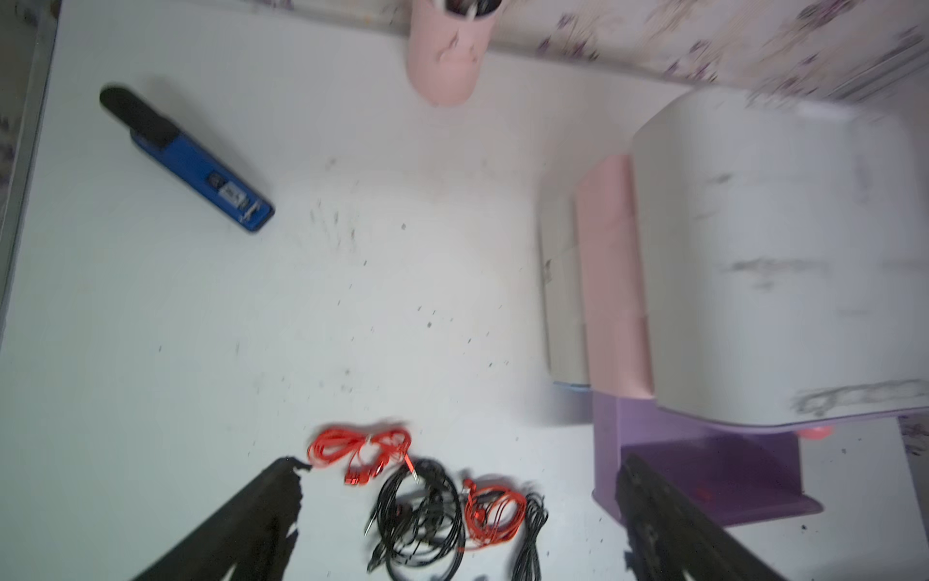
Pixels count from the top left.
1. what in-plane offset gets the end effector aligned with the small blue gadget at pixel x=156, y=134 in the wrist cam view
(in cm) A rough figure will do. Answer in JSON. Use signs: + is right and down.
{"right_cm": -27, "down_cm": -7}
2. gripper to the pink cup at pixel x=450, y=39 move?? left right up down fwd back
(in cm) A rough figure will do. Answer in JSON. Count right and down and forward as positive.
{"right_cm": -1, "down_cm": -15, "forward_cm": 34}
